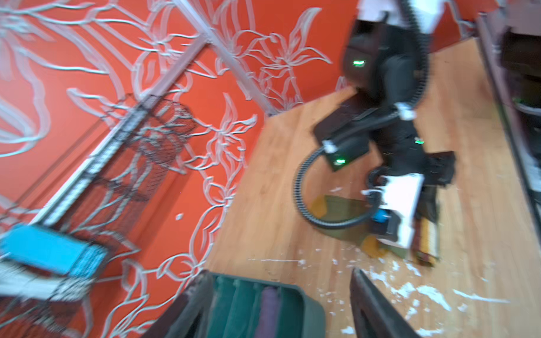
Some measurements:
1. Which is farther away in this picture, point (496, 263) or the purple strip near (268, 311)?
The purple strip near (268, 311).
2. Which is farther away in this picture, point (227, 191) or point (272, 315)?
Point (227, 191).
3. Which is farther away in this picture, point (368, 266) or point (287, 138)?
Point (287, 138).
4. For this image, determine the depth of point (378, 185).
28.6 cm.
